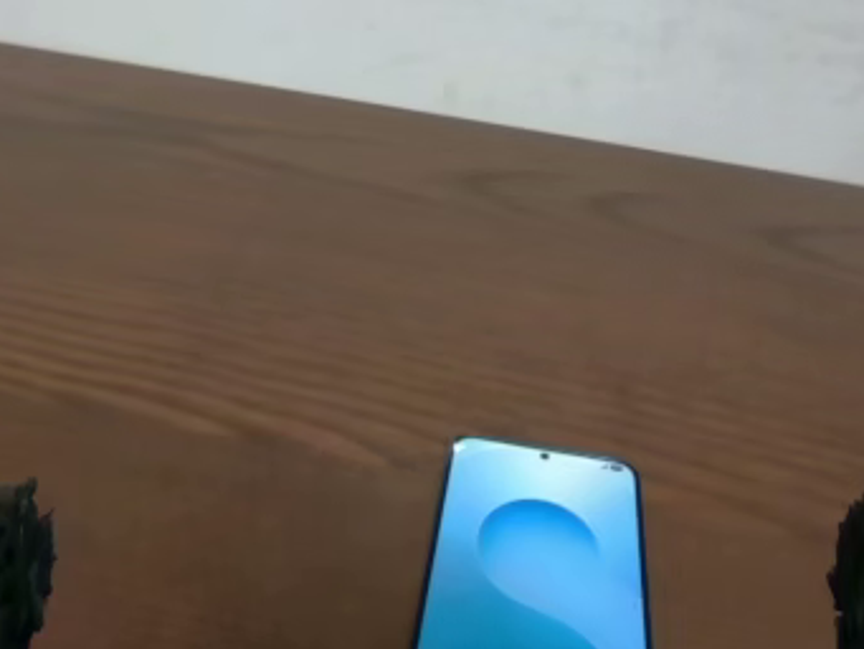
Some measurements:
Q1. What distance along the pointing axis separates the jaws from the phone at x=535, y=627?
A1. 11.0 cm in the pointing direction.

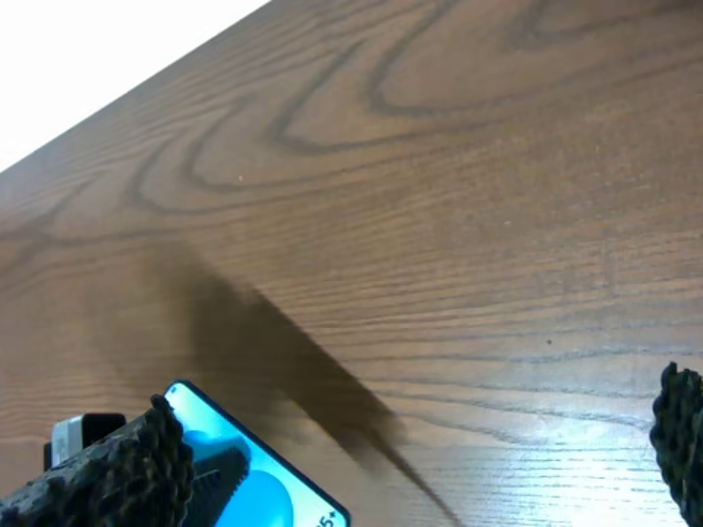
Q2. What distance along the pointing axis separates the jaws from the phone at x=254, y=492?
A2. 13.8 cm in the pointing direction.

